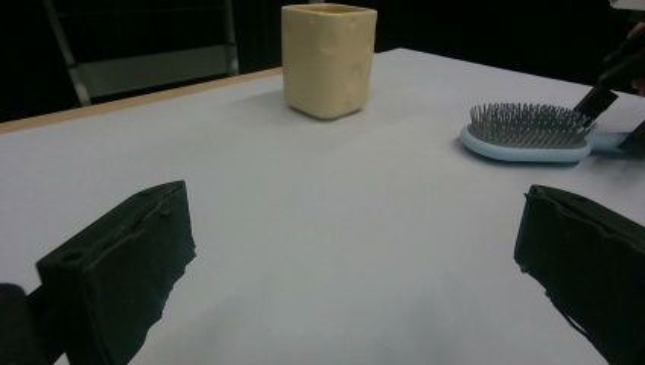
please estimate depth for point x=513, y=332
Approximately 16.2 centimetres.
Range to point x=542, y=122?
Roughly 31.8 centimetres from the viewpoint.
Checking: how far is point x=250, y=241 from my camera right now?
Somewhere near 21.1 centimetres.
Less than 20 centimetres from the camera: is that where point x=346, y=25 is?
no
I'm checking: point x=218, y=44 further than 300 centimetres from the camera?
no
